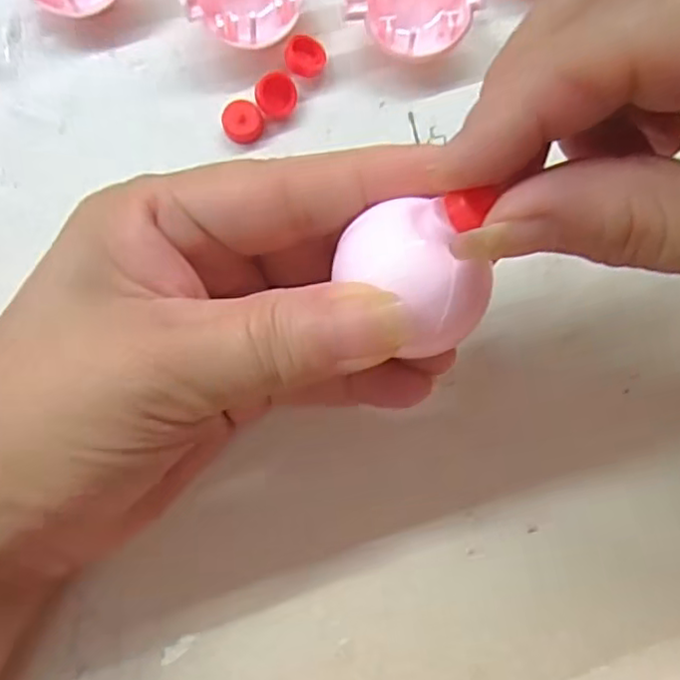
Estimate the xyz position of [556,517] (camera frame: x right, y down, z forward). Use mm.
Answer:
(66, 54, 195)

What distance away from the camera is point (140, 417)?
4.88 inches

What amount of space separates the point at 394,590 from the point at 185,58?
0.566 ft

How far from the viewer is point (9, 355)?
12.7 cm

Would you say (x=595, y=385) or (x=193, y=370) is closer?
(x=193, y=370)

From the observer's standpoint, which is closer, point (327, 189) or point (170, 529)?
point (327, 189)

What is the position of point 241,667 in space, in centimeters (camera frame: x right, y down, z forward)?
(-2.8, 9.4, 18.5)

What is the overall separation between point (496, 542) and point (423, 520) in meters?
0.023

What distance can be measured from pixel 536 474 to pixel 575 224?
10.2cm

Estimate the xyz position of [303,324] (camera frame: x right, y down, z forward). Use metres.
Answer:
(-0.007, -0.003, 0.128)

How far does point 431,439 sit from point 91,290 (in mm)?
109

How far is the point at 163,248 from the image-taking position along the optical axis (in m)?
0.138

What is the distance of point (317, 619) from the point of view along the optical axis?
0.612ft

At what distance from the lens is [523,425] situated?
198 mm

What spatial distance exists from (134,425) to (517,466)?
121mm

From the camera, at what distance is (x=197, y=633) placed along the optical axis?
18.4 centimetres

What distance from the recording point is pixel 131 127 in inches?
7.75

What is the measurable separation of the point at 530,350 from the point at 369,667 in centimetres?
10.6

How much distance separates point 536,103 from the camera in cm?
10.8

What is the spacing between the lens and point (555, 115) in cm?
10.8
